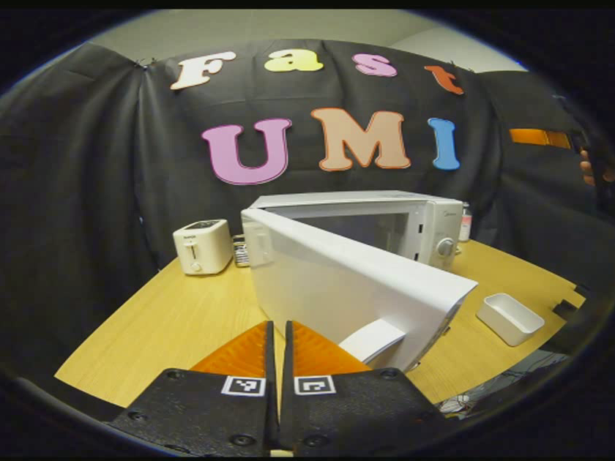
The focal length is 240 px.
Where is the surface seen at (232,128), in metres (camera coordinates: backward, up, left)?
(-0.719, 0.412, 0.252)

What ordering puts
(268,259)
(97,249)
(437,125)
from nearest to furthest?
(268,259)
(97,249)
(437,125)

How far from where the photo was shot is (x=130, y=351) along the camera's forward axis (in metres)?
0.248

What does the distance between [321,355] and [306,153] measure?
2.540 ft

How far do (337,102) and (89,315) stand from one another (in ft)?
3.989

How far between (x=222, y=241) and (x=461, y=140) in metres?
1.035

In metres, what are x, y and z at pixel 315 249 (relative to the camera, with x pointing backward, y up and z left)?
(-0.197, -0.019, -0.007)

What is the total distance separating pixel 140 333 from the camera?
303mm

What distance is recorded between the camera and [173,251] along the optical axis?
0.801 metres

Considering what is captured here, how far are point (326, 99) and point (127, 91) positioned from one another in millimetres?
803

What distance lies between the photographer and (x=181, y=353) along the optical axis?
0.896 ft

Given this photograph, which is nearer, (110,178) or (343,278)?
(343,278)

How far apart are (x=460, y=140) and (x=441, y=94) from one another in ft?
0.800

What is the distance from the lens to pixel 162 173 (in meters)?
0.719

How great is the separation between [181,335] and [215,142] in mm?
700

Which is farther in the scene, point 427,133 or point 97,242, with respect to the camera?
point 427,133

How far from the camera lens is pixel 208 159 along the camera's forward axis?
738 millimetres

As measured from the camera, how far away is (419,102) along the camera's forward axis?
73.2 centimetres

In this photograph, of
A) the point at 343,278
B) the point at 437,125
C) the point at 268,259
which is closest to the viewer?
the point at 343,278

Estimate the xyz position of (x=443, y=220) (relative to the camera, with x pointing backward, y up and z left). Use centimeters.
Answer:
(-39.4, 2.4, -26.1)

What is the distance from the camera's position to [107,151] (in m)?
0.550

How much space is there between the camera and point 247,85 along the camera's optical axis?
687mm
